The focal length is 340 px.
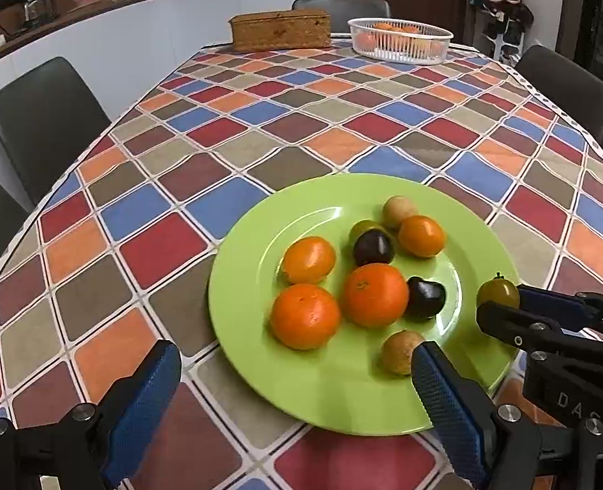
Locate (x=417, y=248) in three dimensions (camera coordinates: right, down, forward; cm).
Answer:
(8.5, 0.2, 23.5)

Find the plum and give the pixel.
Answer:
(426, 297)

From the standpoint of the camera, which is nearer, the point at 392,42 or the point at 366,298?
the point at 366,298

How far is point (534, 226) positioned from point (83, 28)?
142.2 cm

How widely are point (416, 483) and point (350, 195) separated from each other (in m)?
0.226

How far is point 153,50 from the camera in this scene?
54.82 inches

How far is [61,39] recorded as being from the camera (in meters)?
0.762

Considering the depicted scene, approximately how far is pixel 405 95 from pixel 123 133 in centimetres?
46.4

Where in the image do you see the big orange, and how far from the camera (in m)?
(375, 295), 0.189 m

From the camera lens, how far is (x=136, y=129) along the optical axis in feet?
1.536

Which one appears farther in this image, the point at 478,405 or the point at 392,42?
the point at 392,42

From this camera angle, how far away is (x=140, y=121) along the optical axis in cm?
49.2

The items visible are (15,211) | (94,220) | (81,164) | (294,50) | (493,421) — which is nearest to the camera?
(493,421)

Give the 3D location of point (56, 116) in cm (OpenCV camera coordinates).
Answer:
(-70.5, -37.9, 72.8)

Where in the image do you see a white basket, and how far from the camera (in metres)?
[401, 40], 0.640 metres

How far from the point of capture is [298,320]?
18.1 cm

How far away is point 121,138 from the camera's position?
452 mm

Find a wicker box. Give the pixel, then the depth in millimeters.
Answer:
(281, 29), 724 millimeters

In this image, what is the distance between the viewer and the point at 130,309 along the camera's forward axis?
0.755 feet

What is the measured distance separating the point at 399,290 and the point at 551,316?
0.313 ft

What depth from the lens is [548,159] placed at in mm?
365
